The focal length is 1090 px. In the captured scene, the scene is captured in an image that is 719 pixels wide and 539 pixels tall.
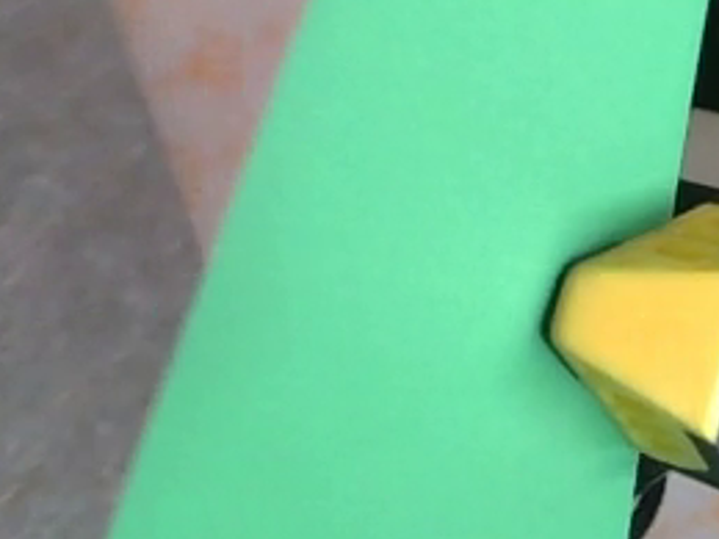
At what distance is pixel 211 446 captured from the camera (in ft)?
0.48

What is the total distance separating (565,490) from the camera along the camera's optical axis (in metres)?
0.23

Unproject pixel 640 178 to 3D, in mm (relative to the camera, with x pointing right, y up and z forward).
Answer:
(54, 18, 217)

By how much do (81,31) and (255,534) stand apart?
617 mm

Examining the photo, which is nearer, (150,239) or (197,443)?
(197,443)

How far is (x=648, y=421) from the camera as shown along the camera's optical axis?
22.9cm

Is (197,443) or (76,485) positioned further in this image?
(76,485)

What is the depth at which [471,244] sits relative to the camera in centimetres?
17.8

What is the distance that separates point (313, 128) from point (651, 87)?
0.298 ft

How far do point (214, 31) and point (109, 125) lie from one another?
0.519 feet

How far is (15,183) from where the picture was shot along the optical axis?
587mm

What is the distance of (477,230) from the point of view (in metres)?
0.18

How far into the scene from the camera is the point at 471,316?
0.609ft

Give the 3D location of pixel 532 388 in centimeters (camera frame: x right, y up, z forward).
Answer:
(3.1, -2.2, 21.1)

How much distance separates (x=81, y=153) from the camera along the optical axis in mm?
666

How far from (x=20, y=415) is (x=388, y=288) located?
0.41 m

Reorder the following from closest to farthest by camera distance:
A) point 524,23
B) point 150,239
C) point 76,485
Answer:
point 524,23
point 76,485
point 150,239

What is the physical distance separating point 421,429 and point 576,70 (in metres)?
0.06

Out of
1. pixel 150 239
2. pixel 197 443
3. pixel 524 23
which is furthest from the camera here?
pixel 150 239

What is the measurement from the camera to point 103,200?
676mm

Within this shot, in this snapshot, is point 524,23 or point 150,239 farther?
point 150,239

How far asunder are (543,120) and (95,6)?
24.76 inches

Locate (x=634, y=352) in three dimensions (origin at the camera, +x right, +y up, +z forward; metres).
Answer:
(0.051, -0.015, 0.213)
